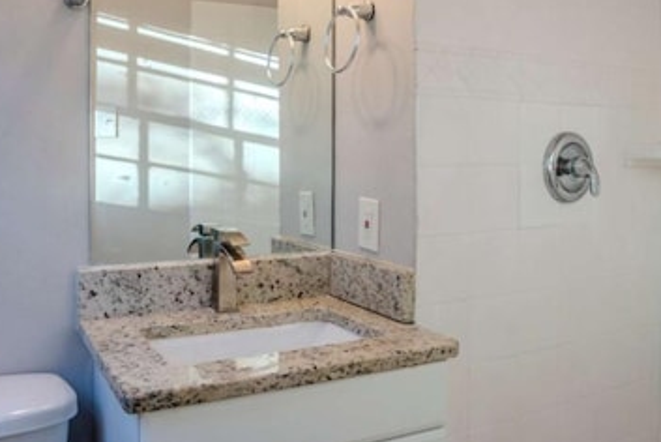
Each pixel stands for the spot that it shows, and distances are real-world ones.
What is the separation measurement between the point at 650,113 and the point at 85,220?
161 cm

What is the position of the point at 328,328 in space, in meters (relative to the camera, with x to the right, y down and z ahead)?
(-0.01, 0.25, 1.45)

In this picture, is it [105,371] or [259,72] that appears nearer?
[105,371]

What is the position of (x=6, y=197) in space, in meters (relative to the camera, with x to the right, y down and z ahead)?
(-0.73, -0.05, 1.25)

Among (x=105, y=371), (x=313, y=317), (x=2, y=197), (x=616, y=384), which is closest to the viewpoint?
(x=105, y=371)

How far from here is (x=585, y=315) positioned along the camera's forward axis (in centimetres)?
170

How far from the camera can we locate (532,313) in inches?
62.6

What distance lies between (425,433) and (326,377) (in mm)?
287

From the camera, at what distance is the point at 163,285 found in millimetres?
1408

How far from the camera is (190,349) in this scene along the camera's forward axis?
133cm

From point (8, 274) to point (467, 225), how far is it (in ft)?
3.48

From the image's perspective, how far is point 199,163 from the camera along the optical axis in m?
1.50

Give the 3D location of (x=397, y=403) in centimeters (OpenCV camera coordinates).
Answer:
(12, 35, 121)

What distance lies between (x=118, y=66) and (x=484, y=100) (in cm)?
89

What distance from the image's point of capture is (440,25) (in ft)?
4.42

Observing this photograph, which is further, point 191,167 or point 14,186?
point 191,167

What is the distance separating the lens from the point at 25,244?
128cm

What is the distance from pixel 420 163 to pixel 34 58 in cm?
91

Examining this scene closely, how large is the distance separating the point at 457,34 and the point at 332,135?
0.43 metres

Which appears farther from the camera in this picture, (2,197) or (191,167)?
(191,167)

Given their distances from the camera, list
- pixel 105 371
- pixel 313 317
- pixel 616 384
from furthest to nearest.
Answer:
pixel 616 384 → pixel 313 317 → pixel 105 371

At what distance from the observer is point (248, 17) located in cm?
155

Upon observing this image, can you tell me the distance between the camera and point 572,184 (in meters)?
1.62
